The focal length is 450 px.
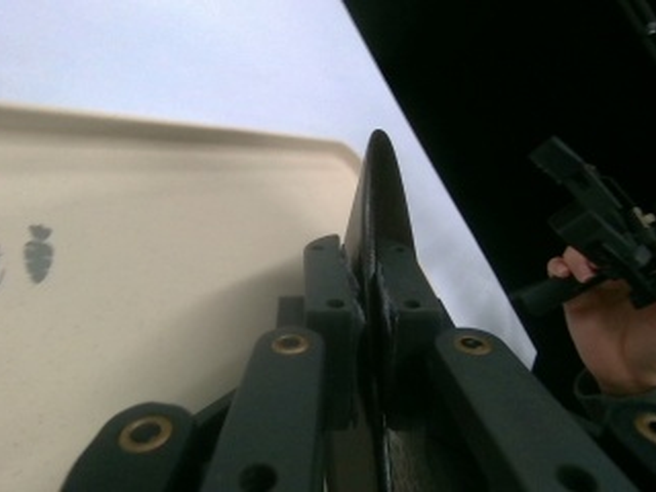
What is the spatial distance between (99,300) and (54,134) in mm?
63

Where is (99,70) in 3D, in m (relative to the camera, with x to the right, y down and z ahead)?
(-0.104, -0.080, 0.197)

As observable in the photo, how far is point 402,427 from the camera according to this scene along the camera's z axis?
8.3 centimetres

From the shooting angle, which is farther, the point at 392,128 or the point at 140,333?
the point at 392,128

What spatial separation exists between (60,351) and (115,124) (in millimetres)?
92

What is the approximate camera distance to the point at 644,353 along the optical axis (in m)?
0.349

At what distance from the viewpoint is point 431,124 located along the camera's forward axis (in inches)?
50.08

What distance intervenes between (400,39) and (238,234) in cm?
121.8

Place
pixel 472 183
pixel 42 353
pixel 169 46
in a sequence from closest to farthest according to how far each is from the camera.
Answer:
1. pixel 42 353
2. pixel 169 46
3. pixel 472 183

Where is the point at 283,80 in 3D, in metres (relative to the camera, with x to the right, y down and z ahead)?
(-0.034, -0.126, 0.338)

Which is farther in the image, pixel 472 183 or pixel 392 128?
pixel 472 183

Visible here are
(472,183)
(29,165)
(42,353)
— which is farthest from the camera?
(472,183)

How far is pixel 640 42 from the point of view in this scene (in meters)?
1.057

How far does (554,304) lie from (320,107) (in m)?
0.256

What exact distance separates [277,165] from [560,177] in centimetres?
23.5

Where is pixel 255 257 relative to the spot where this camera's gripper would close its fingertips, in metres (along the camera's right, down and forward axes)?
(-0.041, -0.002, 0.106)

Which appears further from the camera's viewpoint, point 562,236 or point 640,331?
point 640,331

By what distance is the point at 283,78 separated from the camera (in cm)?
33.9

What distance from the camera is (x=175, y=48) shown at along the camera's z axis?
24.9 cm

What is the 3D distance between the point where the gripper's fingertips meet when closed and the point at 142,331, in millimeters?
84

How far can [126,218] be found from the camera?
16.9cm

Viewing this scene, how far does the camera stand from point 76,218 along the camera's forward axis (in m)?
0.153

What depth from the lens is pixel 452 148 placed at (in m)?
1.262

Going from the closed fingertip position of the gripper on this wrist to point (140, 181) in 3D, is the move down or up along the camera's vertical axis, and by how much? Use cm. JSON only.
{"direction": "up", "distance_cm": 3.4}

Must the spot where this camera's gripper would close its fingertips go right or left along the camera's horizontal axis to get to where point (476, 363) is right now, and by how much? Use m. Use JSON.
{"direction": "right", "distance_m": 0.017}

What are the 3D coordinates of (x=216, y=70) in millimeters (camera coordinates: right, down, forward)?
(-69, -108, 271)

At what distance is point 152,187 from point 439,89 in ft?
3.935
